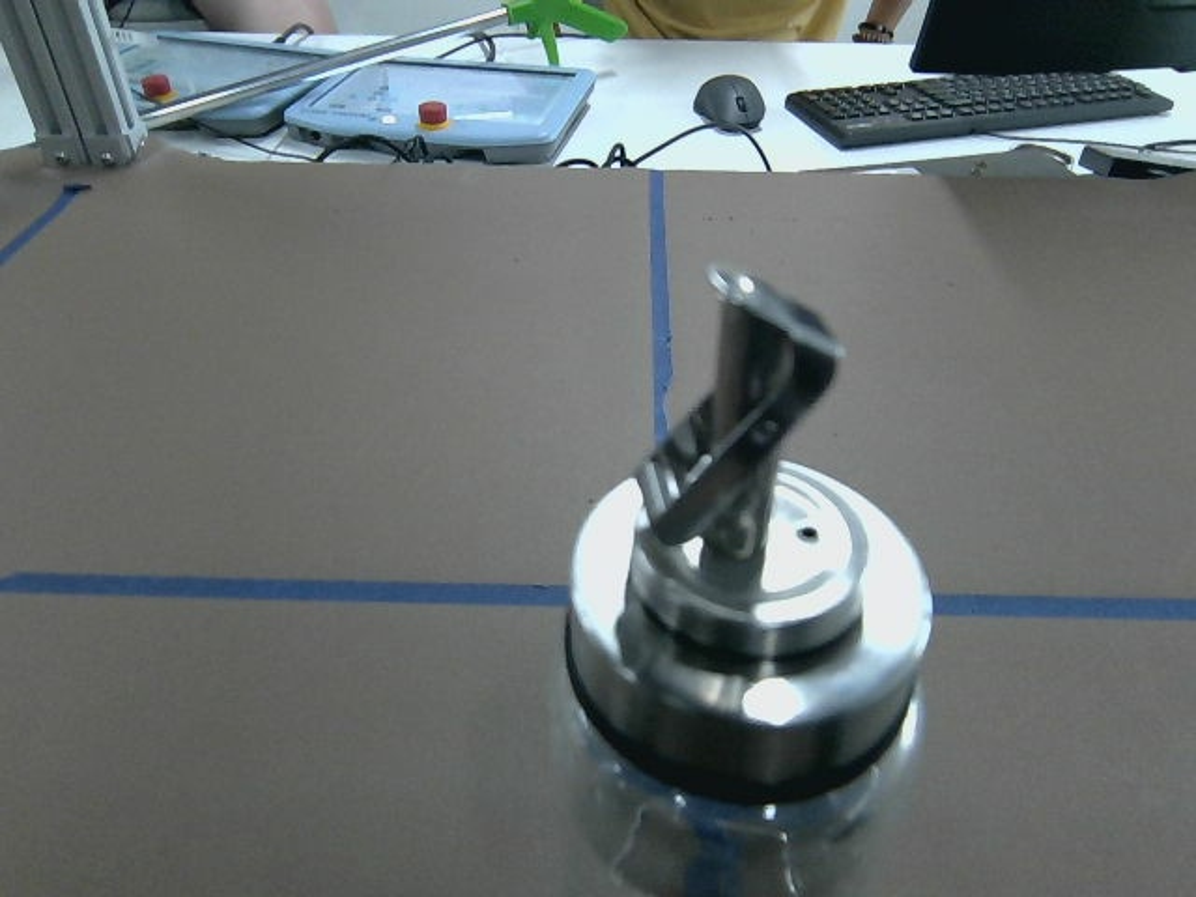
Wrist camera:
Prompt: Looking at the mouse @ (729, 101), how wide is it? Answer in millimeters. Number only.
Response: 78

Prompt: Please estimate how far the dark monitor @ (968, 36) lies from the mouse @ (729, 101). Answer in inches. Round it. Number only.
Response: 13

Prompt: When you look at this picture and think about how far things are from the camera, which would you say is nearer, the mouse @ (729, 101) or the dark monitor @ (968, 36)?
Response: dark monitor

